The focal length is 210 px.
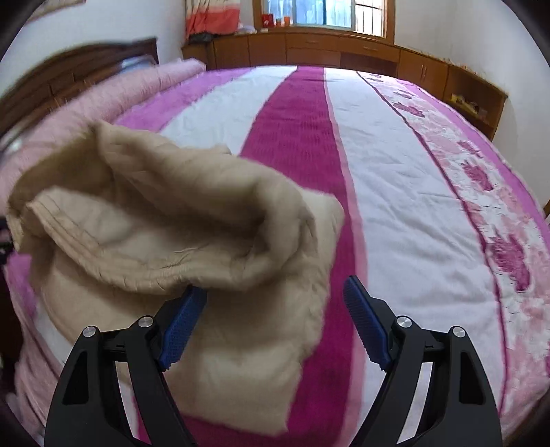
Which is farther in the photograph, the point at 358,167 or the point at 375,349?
the point at 358,167

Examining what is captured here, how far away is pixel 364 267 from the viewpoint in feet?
0.657

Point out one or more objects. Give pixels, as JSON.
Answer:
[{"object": "window", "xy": [319, 13]}]

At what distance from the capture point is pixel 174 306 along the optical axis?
84 mm

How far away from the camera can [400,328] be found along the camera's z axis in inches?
2.54

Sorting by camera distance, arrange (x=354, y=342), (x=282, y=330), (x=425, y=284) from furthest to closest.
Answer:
(x=425, y=284), (x=354, y=342), (x=282, y=330)

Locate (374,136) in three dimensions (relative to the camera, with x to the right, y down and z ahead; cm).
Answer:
(20.9, -18.3, 37.4)

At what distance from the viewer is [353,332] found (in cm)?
16.0

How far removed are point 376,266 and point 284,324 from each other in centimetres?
12.3

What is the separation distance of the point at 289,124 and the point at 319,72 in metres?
0.858

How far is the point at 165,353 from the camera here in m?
0.059

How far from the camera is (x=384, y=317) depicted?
0.075 metres

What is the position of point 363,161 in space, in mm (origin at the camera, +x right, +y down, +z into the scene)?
(151, -107, 320)

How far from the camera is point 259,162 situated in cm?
34.4

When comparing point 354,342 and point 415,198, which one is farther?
point 415,198

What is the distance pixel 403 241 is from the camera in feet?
0.701

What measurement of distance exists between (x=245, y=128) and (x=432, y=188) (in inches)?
15.31

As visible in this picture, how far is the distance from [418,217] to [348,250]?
0.119m
